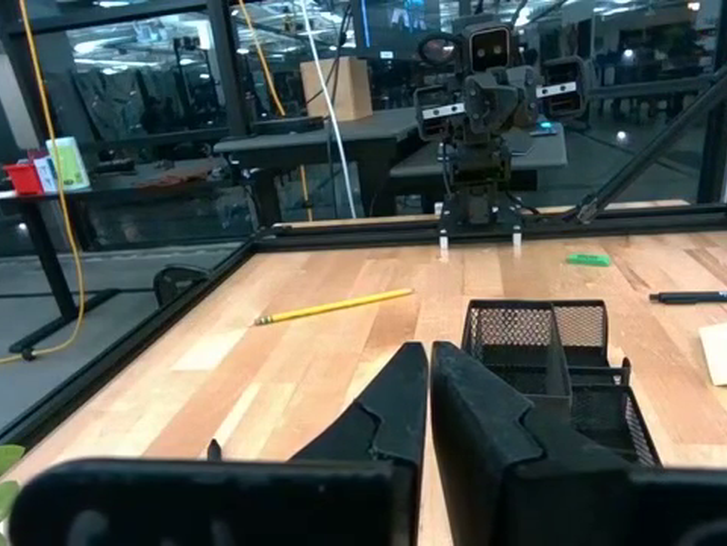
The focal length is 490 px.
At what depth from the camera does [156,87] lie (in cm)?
344.9

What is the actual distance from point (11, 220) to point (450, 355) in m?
4.824

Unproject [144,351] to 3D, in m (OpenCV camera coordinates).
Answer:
(-0.239, 0.085, 0.542)

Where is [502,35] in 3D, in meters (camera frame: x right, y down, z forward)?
(0.155, -0.265, 0.543)

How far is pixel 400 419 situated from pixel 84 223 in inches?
176.55

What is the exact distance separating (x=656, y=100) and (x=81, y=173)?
9.422ft

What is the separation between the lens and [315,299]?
621mm

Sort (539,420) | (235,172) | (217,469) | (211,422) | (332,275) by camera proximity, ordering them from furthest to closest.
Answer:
1. (235,172)
2. (332,275)
3. (211,422)
4. (539,420)
5. (217,469)

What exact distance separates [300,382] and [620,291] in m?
0.364

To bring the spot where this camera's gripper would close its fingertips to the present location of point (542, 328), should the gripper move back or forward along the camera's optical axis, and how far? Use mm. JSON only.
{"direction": "forward", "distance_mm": 211}

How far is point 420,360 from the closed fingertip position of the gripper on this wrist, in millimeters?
18

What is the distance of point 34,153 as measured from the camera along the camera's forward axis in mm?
2291

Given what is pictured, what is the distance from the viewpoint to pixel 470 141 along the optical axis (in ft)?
2.230

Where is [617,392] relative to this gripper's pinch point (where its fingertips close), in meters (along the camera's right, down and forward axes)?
(0.153, 0.058, 0.206)

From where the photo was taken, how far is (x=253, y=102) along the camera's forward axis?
1.252 metres

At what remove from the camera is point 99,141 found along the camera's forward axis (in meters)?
3.525

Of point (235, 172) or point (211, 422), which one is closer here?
point (211, 422)

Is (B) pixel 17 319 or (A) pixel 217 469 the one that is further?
(B) pixel 17 319

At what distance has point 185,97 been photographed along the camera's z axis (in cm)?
343.6

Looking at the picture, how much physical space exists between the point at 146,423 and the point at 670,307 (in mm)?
512

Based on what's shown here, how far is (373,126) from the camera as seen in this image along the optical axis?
119.3cm

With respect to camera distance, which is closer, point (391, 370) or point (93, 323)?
point (391, 370)

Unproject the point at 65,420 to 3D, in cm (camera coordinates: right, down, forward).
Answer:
(-26.0, 12.9, 43.5)

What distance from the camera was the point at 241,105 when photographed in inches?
47.57

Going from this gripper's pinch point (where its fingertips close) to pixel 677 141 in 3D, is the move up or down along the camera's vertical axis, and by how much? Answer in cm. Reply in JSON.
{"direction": "up", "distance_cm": 19.7}

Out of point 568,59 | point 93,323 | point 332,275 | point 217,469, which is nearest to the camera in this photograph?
point 217,469

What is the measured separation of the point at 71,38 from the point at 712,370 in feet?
13.774
